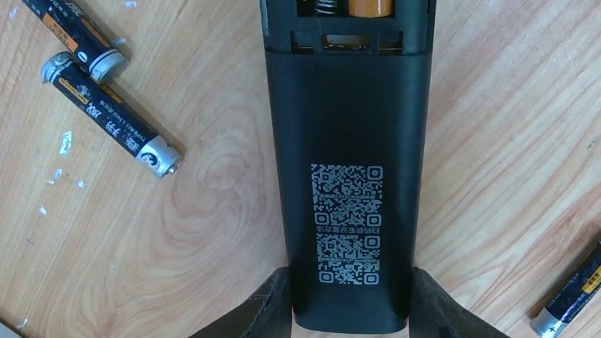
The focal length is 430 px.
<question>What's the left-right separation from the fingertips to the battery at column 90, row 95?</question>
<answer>Around 7.3 centimetres to the left.</answer>
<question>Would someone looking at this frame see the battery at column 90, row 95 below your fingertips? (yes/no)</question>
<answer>No.</answer>
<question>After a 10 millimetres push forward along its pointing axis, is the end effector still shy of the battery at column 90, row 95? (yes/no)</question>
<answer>yes</answer>
